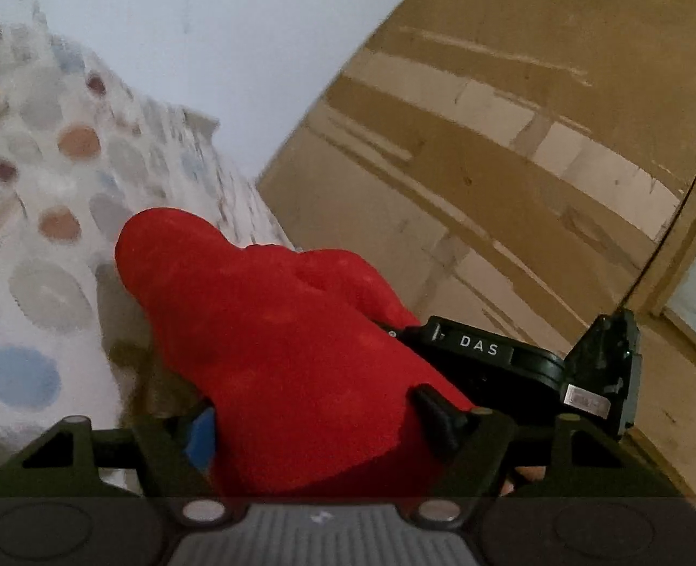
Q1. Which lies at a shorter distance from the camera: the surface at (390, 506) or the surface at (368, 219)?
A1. the surface at (390, 506)

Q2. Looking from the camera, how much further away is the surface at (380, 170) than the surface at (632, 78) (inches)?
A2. 17.5 in

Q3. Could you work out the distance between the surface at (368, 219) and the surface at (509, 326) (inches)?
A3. 21.1 in

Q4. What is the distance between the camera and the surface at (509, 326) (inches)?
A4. 33.3 in

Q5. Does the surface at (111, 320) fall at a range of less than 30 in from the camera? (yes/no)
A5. yes

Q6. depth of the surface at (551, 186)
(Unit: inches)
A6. 34.1 in

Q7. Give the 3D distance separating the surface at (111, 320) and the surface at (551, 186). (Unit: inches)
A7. 36.9 in

